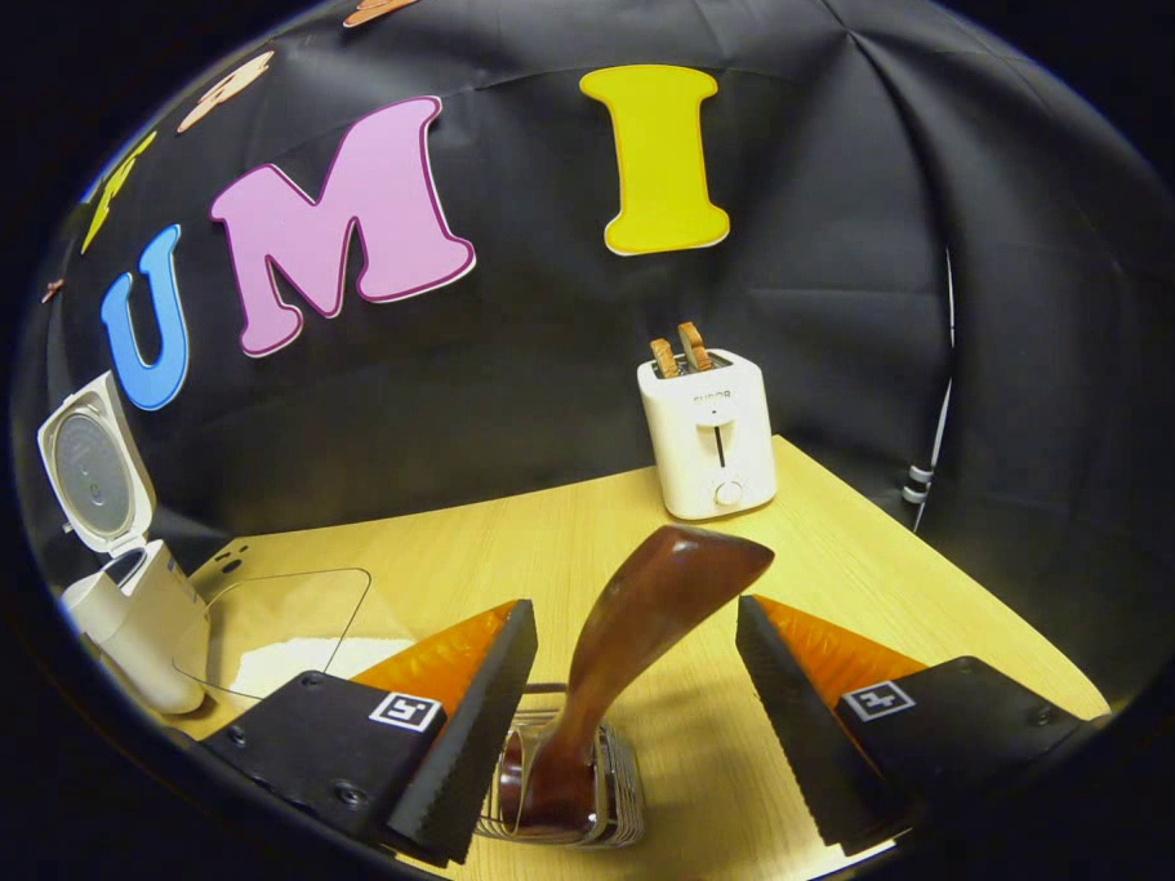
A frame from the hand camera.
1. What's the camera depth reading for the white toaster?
approx. 39 cm
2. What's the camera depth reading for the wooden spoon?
approx. 8 cm
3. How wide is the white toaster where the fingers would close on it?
approx. 12 cm
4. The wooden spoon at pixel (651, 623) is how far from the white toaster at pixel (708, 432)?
approx. 32 cm
